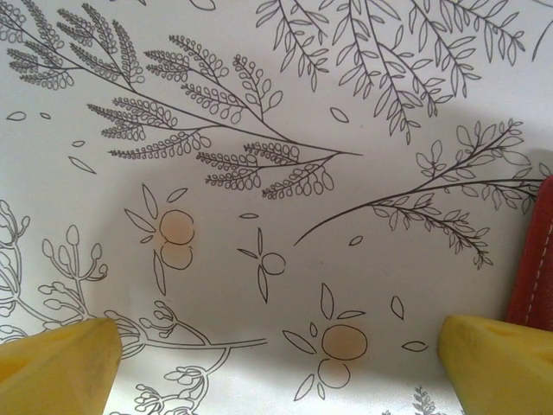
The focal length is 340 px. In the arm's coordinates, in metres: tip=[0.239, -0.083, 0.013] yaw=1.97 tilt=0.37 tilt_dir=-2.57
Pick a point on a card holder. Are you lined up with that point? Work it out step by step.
Card holder: at (536, 259)
Going straight down, the gripper lands at: (286, 326)
Error right in the picture ~ 0.063 m
Error up in the picture ~ 0.021 m
Picture right, in the arm's axes = (cos(yaw), sin(yaw)) = (cos(1.97), sin(1.97)) = (-0.389, 0.921)
Picture up, in the arm's axes = (-sin(yaw), cos(yaw)) = (-0.921, -0.389)
Move = error right * picture right + error up * picture up = 0.063 * (-0.389, 0.921) + 0.021 * (-0.921, -0.389) = (-0.044, 0.050) m
Goal = tip + move = (0.239, -0.083) + (-0.044, 0.050) = (0.195, -0.033) m
Length of the move = sqrt((-0.044)**2 + 0.050**2) = 0.067 m
Lined up (within 0.02 m)? 0.067 >= 0.02, so no
